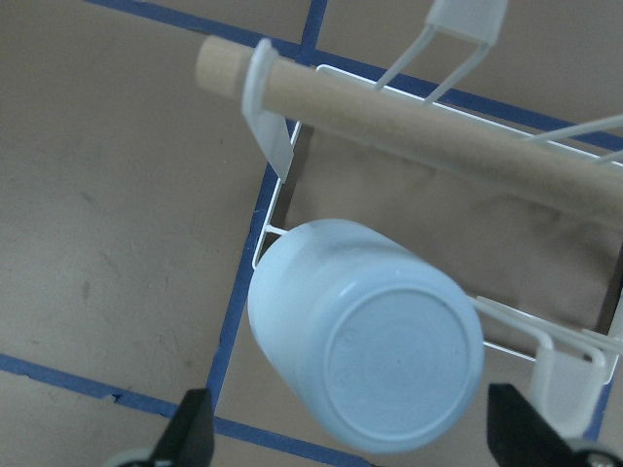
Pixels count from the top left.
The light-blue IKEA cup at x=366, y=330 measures 5.3 cm across.
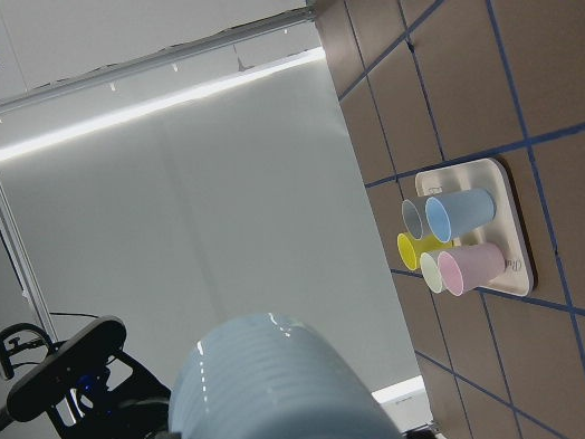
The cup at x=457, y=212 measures 6.3 cm across.
